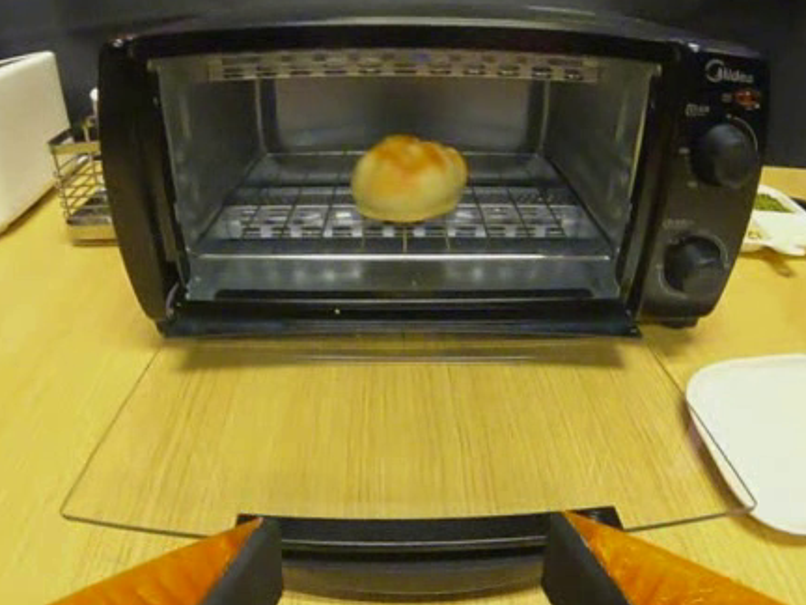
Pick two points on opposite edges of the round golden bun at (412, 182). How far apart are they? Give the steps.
Actual size ≈ 6.2 cm
Endpoints: (356, 168), (459, 194)
Size in the image = √((459 − 356)² + (194 − 168)²) = 106 px
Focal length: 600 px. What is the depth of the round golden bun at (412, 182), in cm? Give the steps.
Depth = focal length × actual size / size in the image = 600 × 6.2 / 106 = 35.1 cm
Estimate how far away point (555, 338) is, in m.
0.343
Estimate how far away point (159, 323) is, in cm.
32.0
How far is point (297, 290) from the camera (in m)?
0.329
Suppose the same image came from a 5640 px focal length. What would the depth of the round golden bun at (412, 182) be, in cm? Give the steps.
Depth = focal length × actual size / size in the image = 5640 × 6.2 / 106 = 329.9 cm
